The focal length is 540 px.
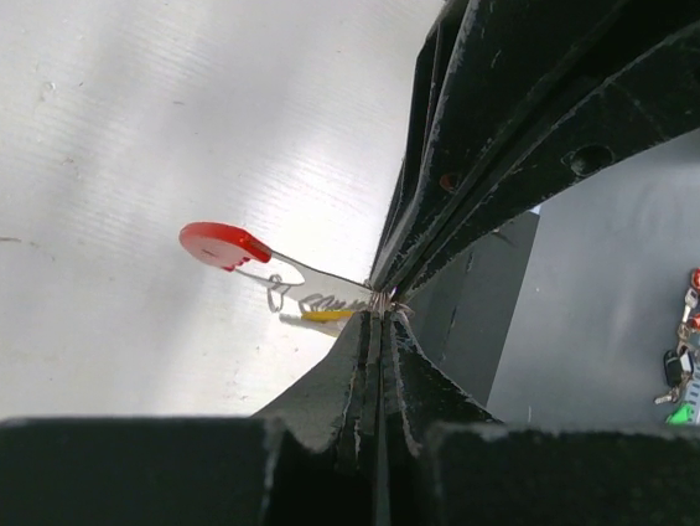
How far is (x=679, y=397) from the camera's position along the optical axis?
2.104ft

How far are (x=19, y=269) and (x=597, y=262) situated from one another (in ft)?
1.651

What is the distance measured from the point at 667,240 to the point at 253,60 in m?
0.509

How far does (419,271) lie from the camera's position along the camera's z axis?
0.156 metres

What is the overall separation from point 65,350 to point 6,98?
0.145 meters

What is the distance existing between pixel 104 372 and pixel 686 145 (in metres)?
0.642

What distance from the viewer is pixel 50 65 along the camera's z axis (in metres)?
0.313

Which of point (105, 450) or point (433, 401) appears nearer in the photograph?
point (105, 450)

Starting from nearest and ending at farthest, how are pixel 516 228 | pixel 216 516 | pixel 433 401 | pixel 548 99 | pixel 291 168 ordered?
pixel 216 516 → pixel 433 401 → pixel 548 99 → pixel 291 168 → pixel 516 228

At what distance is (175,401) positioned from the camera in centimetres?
36.0

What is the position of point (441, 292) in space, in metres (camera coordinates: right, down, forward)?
(0.078, 0.025, 0.454)

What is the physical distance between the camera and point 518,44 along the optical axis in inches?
3.74

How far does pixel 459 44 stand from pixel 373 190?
1.022 feet

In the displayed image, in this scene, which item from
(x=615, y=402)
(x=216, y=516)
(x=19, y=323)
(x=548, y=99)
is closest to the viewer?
(x=216, y=516)

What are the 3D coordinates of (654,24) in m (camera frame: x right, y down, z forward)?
(0.049, -0.038, 0.082)

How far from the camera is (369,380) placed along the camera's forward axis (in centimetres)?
9.5

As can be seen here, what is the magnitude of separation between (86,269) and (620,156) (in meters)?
0.309

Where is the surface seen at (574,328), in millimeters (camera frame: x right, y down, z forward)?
(231, 67, 539)

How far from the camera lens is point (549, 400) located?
1.740 ft

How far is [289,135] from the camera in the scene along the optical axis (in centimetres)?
38.0

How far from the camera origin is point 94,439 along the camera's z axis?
0.112 ft

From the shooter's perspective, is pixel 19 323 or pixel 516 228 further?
pixel 516 228

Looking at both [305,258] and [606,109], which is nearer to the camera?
[606,109]
